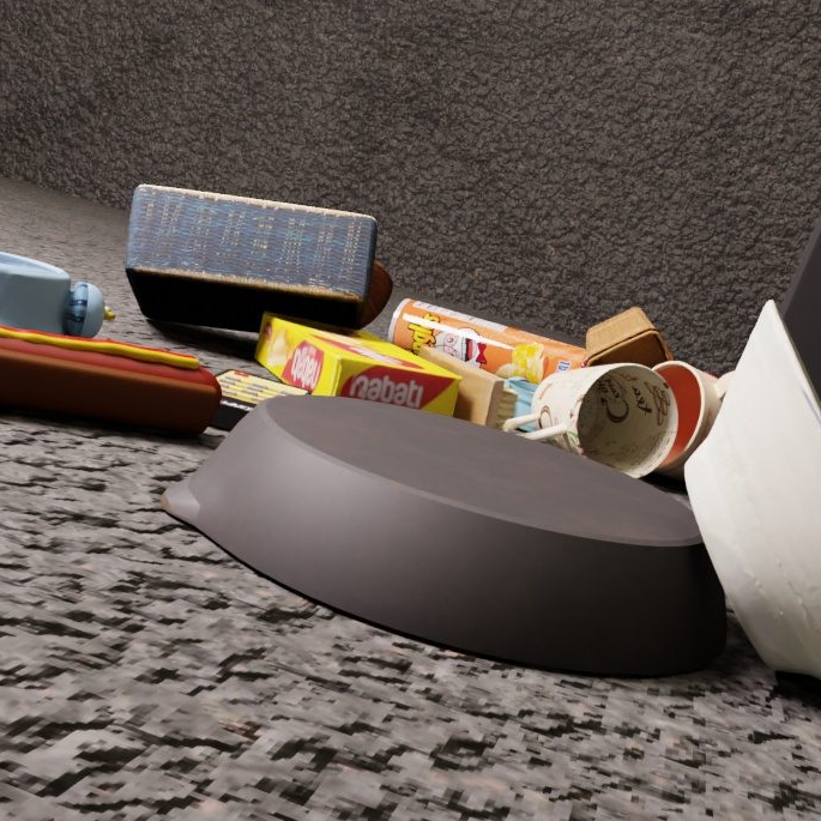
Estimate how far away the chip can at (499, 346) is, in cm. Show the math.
Edges: (393, 313), (580, 367)
Actual span parallel to the image plane ≈ 20.5 cm
Span in pixels = √((580 - 393)² + (367 - 313)²) = 195 px
Focal length ≈ 1100 px
Distance from the camera = focal length · actual span / span in pixels = 1100 · 20.5 / 195 = 115.6 cm
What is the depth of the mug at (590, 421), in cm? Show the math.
Edges: (537, 386), (675, 436)
Actual span parallel to the image plane ≈ 10.6 cm
Span in pixels = √((675 - 537)² + (436 - 386)²) = 147 px
Distance from the camera = focal length · actual span / span in pixels = 1100 · 10.6 / 147 = 79.3 cm
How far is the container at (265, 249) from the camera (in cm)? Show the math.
Edges: (125, 246), (372, 278)
Actual span parallel to the image plane ≈ 20.2 cm
Span in pixels = √((372 - 125)² + (278 - 246)²) = 249 px
Distance from the camera = focal length · actual span / span in pixels = 1100 · 20.2 / 249 = 89.2 cm
